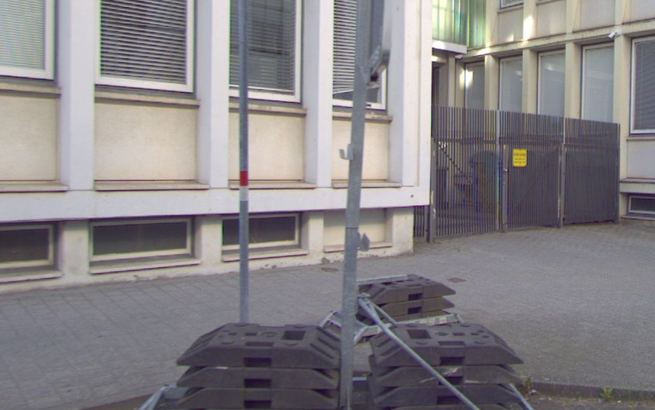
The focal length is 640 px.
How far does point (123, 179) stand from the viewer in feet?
21.9

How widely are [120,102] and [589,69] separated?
11029mm

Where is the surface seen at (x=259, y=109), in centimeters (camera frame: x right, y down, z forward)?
(-75, -105, 742)

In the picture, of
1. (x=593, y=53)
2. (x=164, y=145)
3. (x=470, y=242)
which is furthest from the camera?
(x=593, y=53)

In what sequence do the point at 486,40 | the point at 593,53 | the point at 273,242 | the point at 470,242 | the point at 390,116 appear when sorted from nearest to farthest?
the point at 273,242
the point at 390,116
the point at 470,242
the point at 593,53
the point at 486,40

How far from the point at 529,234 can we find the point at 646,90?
790 centimetres

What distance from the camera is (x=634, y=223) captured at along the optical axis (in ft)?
41.3

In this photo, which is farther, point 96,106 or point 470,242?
point 470,242

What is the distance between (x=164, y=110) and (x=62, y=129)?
976 millimetres

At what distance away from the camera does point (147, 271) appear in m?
6.75

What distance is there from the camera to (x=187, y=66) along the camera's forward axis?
22.8 feet

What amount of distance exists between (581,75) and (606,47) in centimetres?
83

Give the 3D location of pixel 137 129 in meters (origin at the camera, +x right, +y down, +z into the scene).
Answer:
(-1.86, -0.74, 6.73)

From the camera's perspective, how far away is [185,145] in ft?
22.9

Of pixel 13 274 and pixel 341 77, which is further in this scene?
pixel 341 77

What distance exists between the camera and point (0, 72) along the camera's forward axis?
20.0 ft

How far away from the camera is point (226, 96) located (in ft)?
22.7

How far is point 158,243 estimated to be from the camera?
696cm

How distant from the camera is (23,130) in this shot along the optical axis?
6169 mm

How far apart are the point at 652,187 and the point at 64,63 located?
1098 cm

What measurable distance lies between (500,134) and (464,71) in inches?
278

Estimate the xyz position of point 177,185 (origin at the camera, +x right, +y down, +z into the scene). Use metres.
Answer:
(-1.46, -0.20, 6.68)
